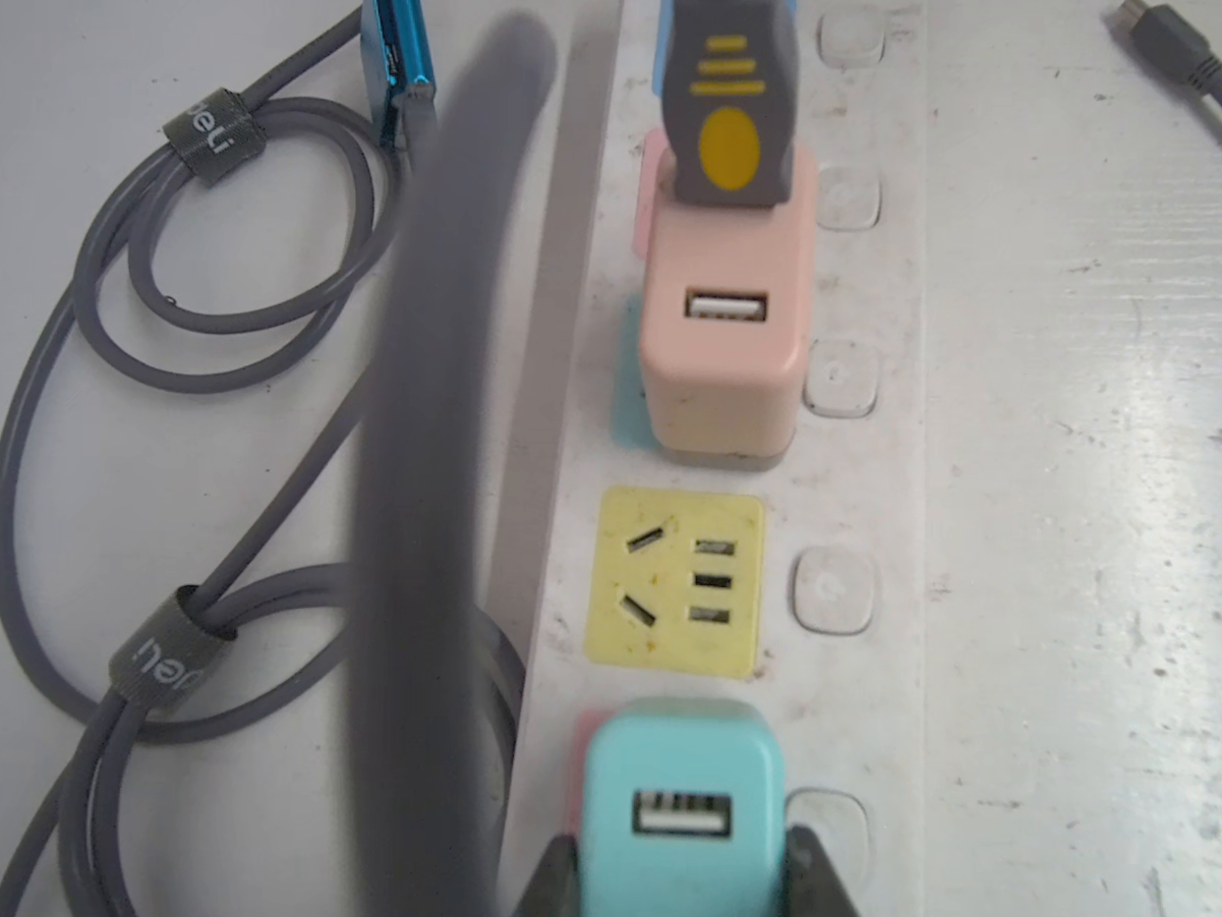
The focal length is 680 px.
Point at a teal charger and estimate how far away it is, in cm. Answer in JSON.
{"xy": [659, 850], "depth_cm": 8.4}
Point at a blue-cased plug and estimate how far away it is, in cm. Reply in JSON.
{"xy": [395, 48], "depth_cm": 18.9}
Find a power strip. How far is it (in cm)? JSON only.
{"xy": [835, 688], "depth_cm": 12.7}
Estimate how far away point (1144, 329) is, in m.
0.171
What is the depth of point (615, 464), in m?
0.143
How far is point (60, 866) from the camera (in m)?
0.171
